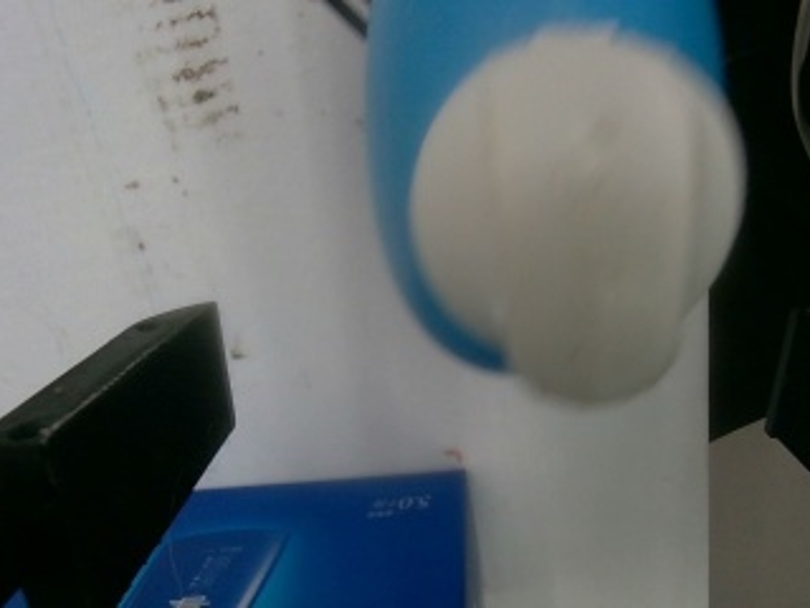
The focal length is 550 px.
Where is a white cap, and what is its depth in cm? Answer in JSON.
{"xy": [578, 181], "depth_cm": 3.8}
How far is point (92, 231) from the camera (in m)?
0.29
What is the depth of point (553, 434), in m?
0.31
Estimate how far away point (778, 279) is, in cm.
37.4
